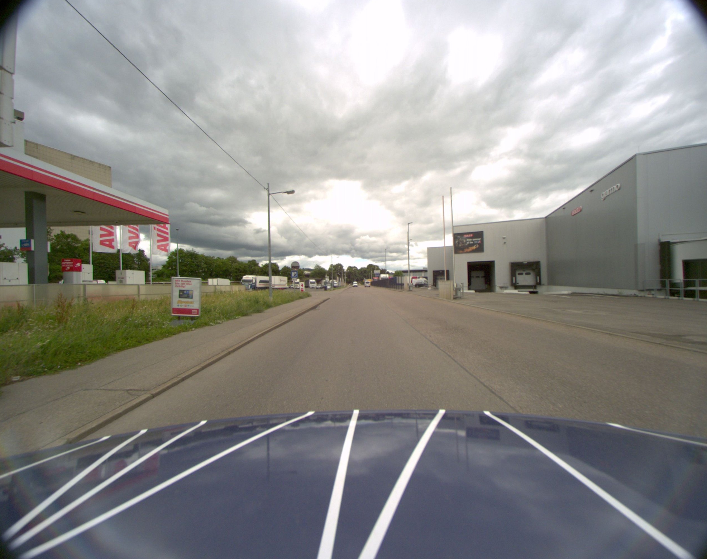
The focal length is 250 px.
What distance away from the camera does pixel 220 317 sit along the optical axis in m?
10.0

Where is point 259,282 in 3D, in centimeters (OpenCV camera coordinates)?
(-2352, 91, 6393)

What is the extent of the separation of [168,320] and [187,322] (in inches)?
43.3

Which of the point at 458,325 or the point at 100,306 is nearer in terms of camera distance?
the point at 458,325

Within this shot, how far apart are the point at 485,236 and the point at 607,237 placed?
16300mm

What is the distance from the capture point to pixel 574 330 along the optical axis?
7.18m

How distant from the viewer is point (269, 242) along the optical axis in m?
17.0

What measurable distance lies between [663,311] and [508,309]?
6.06 metres

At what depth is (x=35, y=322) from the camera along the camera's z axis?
7.14 m

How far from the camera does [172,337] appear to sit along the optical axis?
7.16 meters

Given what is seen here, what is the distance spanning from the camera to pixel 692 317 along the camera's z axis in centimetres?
910

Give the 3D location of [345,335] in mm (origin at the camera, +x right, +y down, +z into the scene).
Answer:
(-239, 1782, 8029)

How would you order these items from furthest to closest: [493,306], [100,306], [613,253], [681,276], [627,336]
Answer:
[613,253] → [681,276] → [493,306] → [100,306] → [627,336]

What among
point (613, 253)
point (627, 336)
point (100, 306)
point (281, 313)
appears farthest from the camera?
point (613, 253)

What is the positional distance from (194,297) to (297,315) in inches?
197

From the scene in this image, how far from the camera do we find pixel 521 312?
37.4ft

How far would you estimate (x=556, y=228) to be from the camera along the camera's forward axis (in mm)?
30005

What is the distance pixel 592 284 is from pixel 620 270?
4359 mm

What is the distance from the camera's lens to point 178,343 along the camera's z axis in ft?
22.0

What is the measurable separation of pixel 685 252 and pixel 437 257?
1767 inches

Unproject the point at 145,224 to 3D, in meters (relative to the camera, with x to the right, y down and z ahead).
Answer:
(-11.78, -3.12, 14.64)

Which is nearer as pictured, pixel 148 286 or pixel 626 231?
pixel 148 286

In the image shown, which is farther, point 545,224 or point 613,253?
point 545,224
